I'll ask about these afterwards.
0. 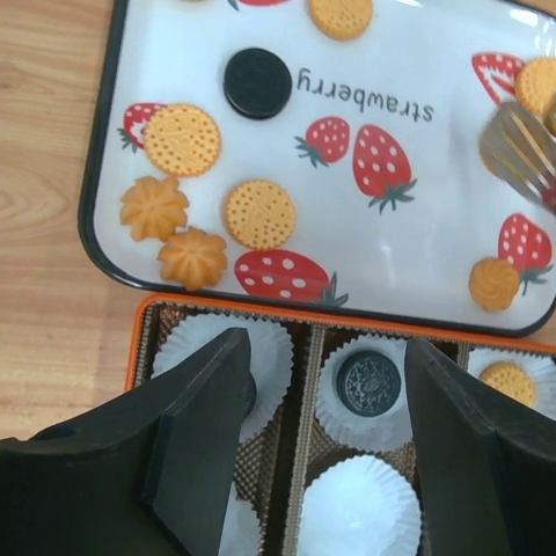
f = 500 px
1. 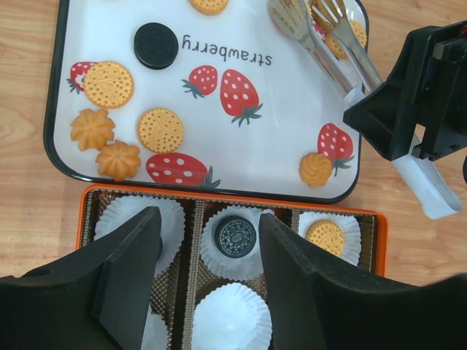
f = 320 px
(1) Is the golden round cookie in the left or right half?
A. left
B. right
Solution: A
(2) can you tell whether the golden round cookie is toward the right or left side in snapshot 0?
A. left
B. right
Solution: A
